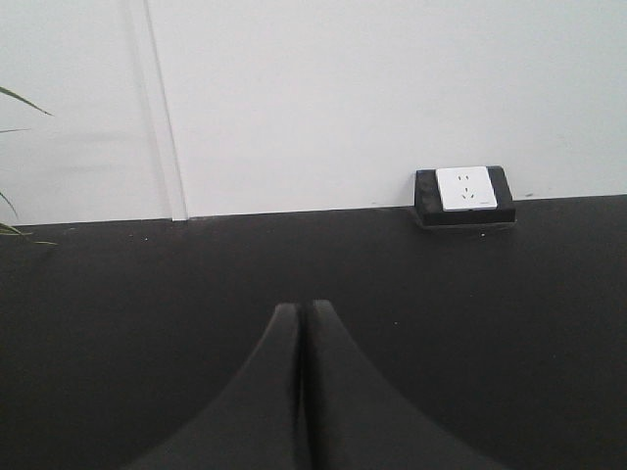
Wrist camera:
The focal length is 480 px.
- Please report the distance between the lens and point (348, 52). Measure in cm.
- about 77.5cm
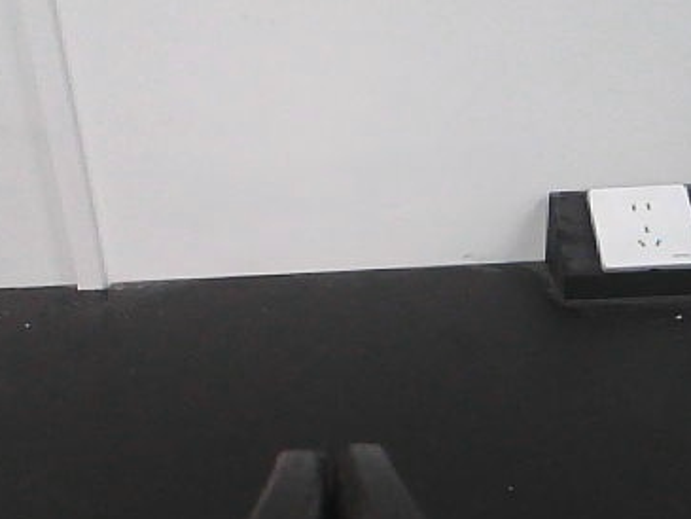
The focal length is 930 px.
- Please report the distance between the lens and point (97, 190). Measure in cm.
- about 85.5cm
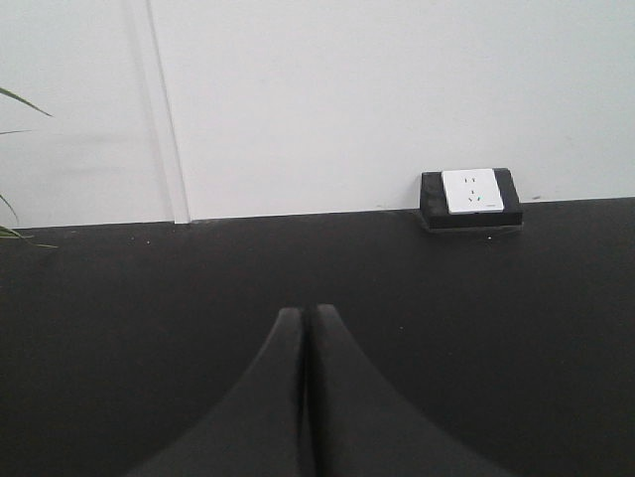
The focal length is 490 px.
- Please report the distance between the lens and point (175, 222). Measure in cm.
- about 88.5cm
